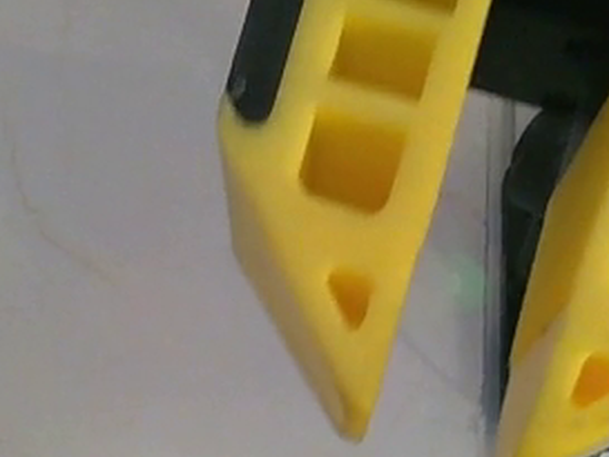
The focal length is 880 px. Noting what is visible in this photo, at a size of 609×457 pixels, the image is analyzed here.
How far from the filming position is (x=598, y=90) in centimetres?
14.5

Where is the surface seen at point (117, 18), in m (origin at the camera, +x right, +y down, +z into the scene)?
(-0.145, -0.161, 0.683)

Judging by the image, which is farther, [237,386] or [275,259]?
[237,386]

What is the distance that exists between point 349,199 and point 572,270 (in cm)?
2.7

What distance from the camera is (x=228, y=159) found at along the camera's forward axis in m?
0.101

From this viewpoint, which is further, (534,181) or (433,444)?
(433,444)

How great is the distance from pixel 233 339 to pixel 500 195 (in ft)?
0.669

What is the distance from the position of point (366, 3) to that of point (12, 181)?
19.67 inches

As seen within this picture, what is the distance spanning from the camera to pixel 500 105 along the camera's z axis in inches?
24.89

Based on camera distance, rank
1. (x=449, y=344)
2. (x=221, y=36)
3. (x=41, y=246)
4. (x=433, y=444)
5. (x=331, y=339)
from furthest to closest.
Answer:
(x=221, y=36), (x=41, y=246), (x=449, y=344), (x=433, y=444), (x=331, y=339)

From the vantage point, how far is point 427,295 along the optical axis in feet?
1.684

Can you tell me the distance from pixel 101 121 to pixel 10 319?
17.2 cm

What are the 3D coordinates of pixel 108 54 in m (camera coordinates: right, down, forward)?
(-0.146, -0.128, 0.653)

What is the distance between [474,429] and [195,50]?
14.00 inches

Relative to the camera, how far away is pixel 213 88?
0.632m

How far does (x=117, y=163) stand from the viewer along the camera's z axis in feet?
1.890

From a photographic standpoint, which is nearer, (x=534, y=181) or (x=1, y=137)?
(x=534, y=181)

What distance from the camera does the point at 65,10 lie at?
0.687 meters

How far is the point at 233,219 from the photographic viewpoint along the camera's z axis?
0.108 m

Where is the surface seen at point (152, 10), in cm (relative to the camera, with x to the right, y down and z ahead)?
(-11.9, -17.0, 69.2)

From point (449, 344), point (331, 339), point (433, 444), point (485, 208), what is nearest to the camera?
point (331, 339)

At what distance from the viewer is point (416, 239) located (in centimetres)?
9.8
